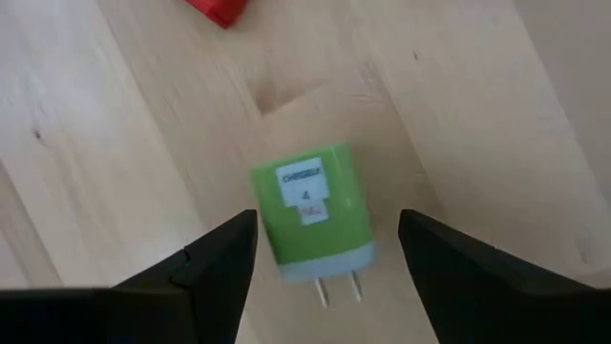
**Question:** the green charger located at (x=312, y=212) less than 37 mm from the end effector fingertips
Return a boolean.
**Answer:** true

